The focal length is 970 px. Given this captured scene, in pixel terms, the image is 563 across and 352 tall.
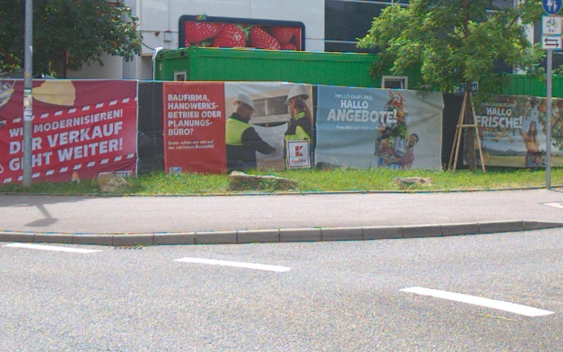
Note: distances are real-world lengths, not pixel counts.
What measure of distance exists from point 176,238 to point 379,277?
10.9 feet

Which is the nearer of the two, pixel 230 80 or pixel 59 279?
pixel 59 279

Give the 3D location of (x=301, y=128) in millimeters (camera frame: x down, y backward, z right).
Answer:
(-971, -20925, 431)

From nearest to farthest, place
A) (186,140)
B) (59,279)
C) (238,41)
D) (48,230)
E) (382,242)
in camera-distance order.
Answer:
(59,279), (382,242), (48,230), (186,140), (238,41)

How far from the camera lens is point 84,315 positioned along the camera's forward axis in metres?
7.81

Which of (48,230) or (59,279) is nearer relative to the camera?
(59,279)

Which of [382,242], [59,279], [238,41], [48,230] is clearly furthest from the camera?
[238,41]

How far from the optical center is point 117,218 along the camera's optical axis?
13.3 metres

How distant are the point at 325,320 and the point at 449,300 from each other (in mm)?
1202

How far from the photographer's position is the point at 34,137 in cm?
1827

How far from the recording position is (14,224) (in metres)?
12.9

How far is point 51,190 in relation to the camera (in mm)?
17043

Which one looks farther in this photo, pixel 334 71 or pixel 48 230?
pixel 334 71

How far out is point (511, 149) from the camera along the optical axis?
23.7 metres

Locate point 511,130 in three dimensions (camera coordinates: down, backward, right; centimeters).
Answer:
(-107, -2364, 564)

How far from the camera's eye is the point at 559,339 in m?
6.56

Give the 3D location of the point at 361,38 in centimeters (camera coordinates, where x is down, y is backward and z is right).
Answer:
(-391, -2880, 238)

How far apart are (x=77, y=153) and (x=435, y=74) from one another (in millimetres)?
8008

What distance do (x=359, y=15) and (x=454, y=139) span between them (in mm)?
7218

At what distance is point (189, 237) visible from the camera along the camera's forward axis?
1178 cm

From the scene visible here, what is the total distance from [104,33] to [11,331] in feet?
39.9

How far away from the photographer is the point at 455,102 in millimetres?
22976

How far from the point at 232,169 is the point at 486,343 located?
44.9ft
